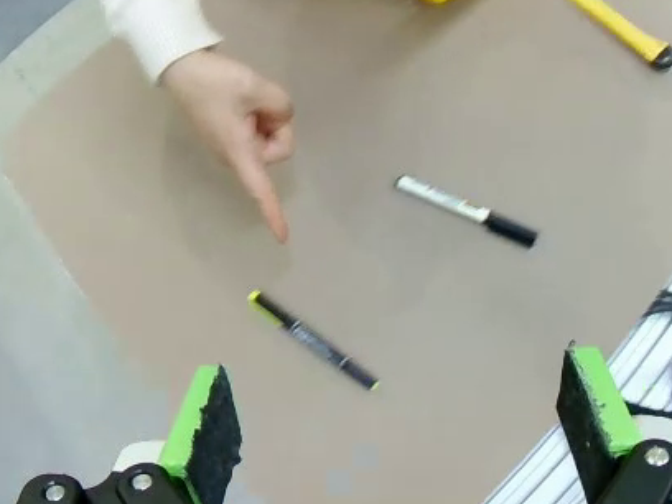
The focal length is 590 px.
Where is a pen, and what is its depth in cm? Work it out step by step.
Position in the image: (300, 331)
Edge pixels: (250, 293), (375, 388)
Apparent size = sqrt((375 - 250)^2 + (388 - 293)^2) = 157 px
True size ≈ 13.5 cm
Depth = focal length * true size / apparent size = 590 * 13.5 / 157 = 50.7 cm
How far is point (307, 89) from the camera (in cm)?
58.0
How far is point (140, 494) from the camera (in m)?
0.096
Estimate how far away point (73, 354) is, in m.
1.346
